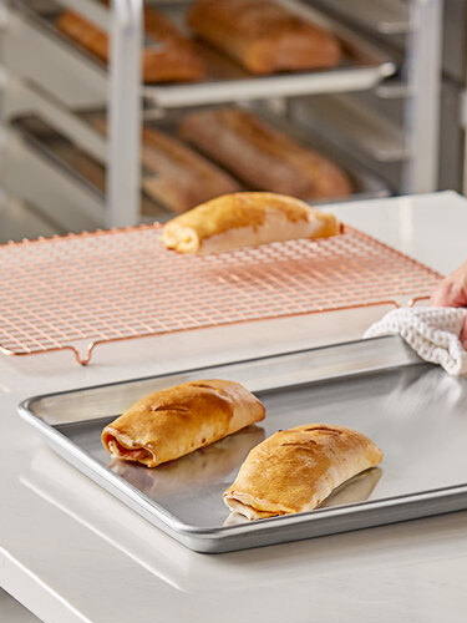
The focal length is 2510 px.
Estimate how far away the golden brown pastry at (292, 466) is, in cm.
163.3
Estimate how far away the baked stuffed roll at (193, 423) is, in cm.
176.6
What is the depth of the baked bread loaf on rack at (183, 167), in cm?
463.6
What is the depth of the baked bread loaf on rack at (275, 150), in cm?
477.8
